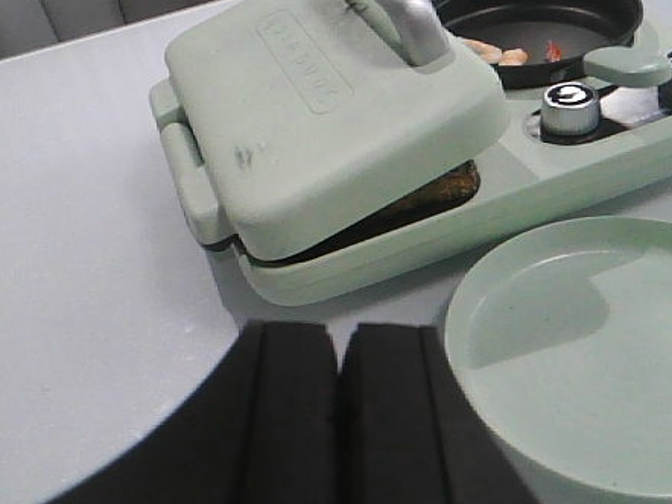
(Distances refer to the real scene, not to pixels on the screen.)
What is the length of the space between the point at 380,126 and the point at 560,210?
0.129 meters

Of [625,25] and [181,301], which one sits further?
[625,25]

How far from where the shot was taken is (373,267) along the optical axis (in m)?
0.420

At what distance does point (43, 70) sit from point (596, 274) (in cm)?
63.2

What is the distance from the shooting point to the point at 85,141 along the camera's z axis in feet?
2.187

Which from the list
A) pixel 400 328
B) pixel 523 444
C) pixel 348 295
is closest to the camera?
pixel 400 328

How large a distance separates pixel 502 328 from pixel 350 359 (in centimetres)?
31.9

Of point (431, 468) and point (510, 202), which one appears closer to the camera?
point (431, 468)

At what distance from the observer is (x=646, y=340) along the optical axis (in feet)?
1.290

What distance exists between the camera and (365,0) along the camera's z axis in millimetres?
482

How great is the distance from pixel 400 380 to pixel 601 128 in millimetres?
392

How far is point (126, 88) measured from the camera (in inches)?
29.08

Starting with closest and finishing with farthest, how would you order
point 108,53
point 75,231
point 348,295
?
point 348,295 → point 75,231 → point 108,53

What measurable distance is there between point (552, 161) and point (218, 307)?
22.3 cm

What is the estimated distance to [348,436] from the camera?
0.092 m

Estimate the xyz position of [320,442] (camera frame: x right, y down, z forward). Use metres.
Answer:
(-0.002, 0.022, 0.087)

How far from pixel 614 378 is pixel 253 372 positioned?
0.320 m

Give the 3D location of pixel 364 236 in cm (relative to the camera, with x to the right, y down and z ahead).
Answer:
(1.6, -0.9, 41.1)

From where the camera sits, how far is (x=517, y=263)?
0.440 meters

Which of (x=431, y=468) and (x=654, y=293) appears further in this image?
(x=654, y=293)

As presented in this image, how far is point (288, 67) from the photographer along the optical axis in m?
0.464

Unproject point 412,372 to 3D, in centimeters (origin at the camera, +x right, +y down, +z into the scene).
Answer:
(1.0, 1.6, 10.2)

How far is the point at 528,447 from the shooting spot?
0.358 meters
